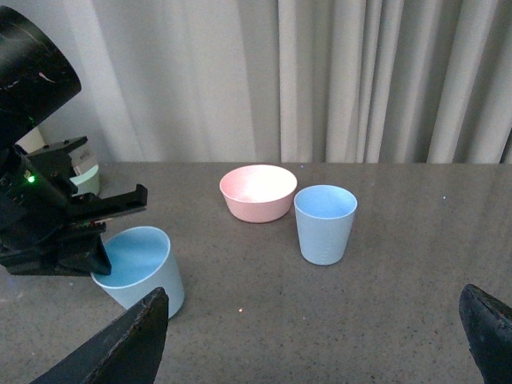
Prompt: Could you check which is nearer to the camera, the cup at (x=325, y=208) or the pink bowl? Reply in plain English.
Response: The cup, by the look of it.

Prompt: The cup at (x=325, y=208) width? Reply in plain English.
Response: Around 2.6 inches across.

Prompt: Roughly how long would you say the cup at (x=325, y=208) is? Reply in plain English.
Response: It comes to about 4.1 inches.

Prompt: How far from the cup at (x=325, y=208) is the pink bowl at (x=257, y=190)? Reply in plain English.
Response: Looks like 6.6 inches.

